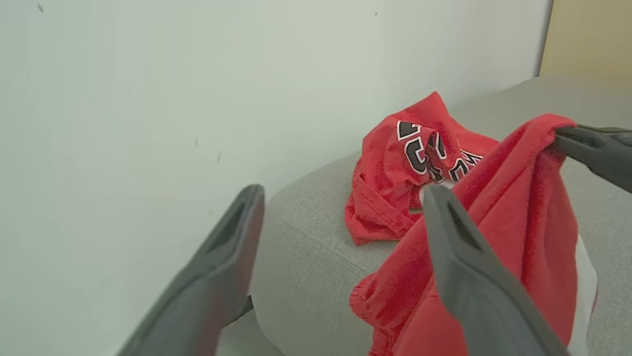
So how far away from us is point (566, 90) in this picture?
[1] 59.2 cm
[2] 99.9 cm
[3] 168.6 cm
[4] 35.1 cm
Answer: [2] 99.9 cm
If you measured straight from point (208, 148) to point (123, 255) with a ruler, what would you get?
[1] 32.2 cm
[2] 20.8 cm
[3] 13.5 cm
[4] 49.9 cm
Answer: [2] 20.8 cm
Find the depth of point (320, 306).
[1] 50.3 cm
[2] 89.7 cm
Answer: [1] 50.3 cm
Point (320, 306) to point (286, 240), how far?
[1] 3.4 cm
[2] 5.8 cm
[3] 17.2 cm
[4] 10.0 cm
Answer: [4] 10.0 cm
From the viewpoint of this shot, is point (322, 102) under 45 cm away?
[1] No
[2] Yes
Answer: [1] No
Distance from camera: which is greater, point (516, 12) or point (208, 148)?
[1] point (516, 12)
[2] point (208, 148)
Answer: [1] point (516, 12)
